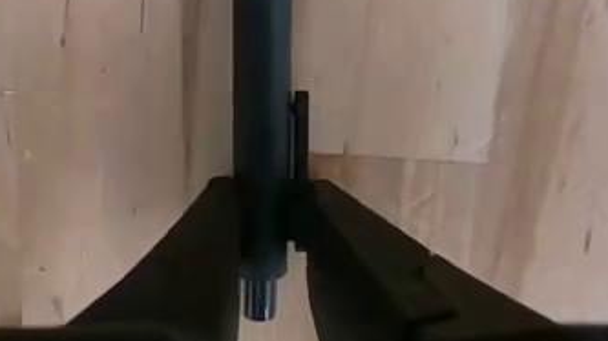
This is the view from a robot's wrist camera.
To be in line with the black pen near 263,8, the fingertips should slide 0.4 centimeters to the left.
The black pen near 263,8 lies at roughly 9.3 centimeters from the camera.
